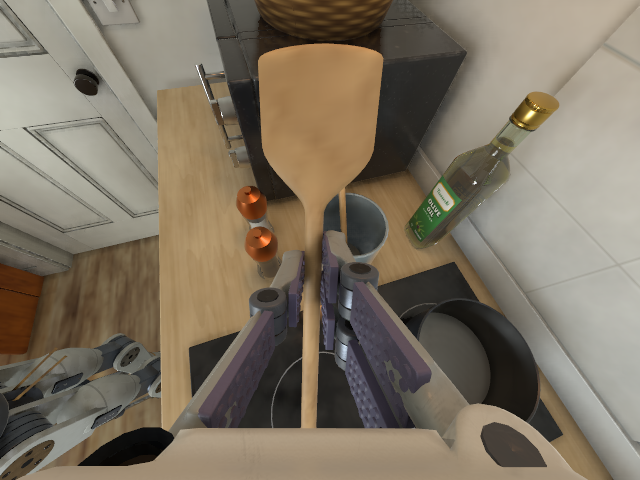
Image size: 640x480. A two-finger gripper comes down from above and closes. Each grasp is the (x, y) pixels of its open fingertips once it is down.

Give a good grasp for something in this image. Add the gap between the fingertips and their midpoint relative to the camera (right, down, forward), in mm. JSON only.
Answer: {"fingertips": [[230, 210], [272, 198]], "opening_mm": 69, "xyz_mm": [-112, -59, 376]}

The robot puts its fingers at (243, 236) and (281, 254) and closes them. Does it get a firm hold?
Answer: Yes

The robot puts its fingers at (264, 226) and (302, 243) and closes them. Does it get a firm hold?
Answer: No

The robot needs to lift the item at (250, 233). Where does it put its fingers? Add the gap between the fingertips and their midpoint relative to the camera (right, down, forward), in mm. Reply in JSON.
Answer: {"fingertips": [[239, 254], [283, 237]], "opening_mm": 69, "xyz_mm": [-87, 9, 342]}

